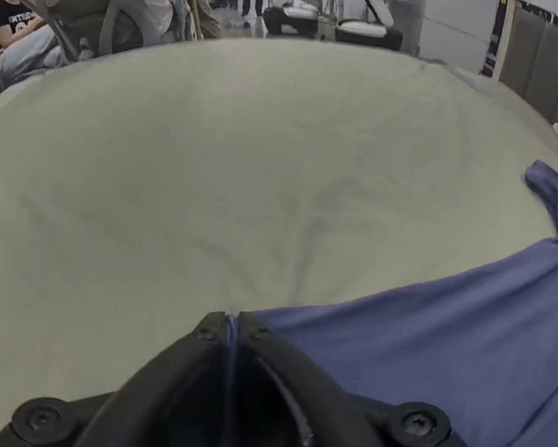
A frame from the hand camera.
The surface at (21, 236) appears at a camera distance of 16.4 cm.
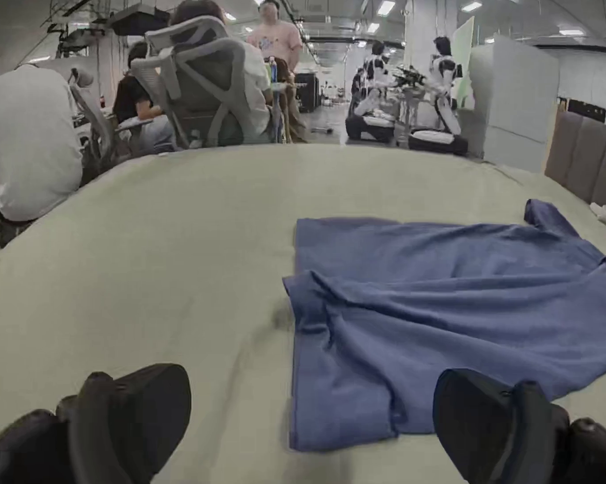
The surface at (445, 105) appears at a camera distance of 236.2 cm.
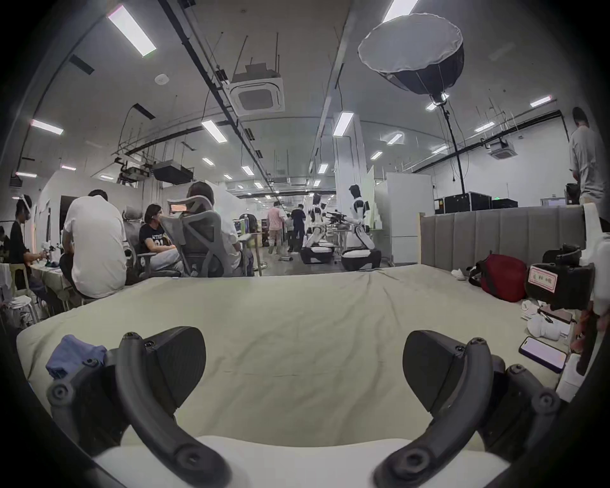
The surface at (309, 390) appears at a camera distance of 24.7 cm.
